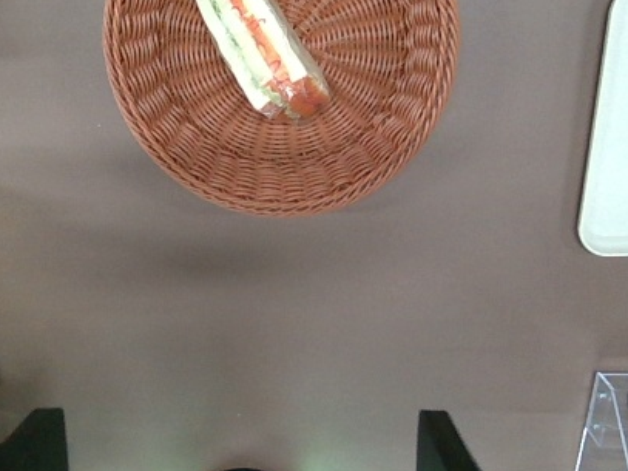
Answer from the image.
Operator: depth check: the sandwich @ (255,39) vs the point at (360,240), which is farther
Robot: the point at (360,240)
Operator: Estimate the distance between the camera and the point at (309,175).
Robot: 558 mm
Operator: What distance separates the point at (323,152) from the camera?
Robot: 563 mm
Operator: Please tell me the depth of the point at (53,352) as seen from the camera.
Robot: 656 mm
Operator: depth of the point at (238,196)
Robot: 541 mm
